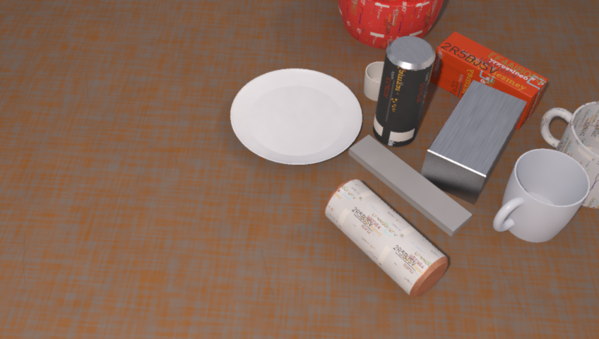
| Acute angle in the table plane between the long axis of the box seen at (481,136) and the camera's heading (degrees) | 29° |
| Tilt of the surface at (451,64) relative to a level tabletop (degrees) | 90° |
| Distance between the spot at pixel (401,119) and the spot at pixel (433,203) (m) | 0.103 meters |
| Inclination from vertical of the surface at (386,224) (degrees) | 83° |
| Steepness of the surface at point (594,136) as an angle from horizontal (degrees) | 90° |
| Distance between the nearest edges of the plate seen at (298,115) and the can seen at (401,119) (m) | 0.014 meters |
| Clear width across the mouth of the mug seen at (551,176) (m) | 0.073 meters |
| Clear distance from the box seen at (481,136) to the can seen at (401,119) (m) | 0.030 meters |
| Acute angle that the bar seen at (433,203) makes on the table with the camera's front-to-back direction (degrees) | 45° |
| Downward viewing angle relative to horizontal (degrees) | 51° |
